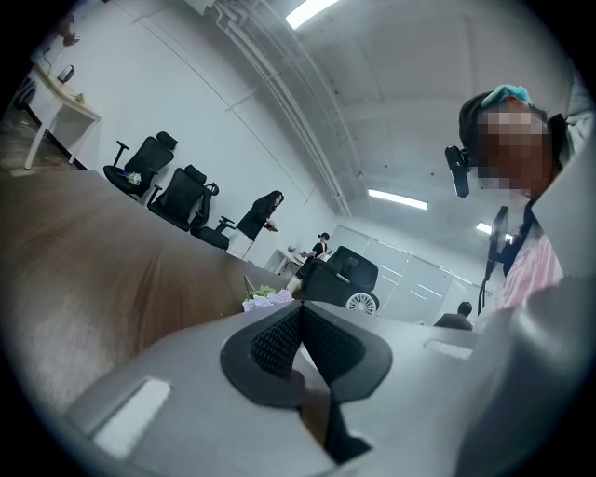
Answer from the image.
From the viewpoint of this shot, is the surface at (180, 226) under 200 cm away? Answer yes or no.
Yes.
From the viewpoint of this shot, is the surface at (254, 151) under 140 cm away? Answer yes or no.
No.
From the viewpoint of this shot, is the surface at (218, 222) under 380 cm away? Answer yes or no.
Yes.
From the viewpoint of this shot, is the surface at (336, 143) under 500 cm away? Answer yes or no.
Yes.
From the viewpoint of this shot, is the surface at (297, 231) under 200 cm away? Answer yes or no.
No.
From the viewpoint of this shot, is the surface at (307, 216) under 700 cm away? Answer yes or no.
Yes.
